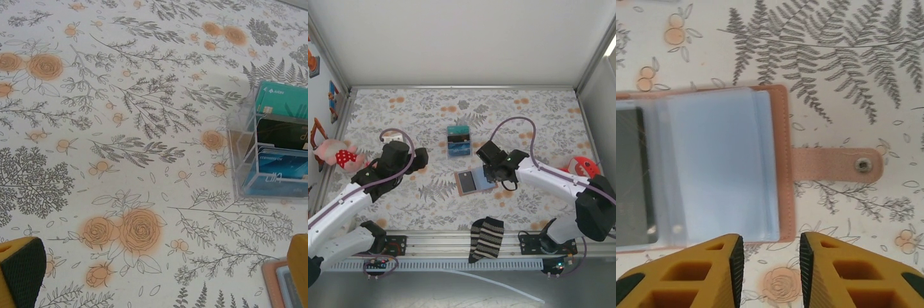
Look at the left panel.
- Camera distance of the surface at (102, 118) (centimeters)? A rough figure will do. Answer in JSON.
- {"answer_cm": 30}
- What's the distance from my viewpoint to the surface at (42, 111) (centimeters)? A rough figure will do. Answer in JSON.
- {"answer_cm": 28}
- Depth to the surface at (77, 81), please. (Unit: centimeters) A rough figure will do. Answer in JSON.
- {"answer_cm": 31}
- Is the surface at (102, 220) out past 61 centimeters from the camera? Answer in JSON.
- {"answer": false}
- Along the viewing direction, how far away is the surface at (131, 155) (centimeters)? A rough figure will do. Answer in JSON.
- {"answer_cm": 29}
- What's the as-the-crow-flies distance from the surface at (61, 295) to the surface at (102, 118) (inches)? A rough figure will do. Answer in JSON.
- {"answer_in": 7}
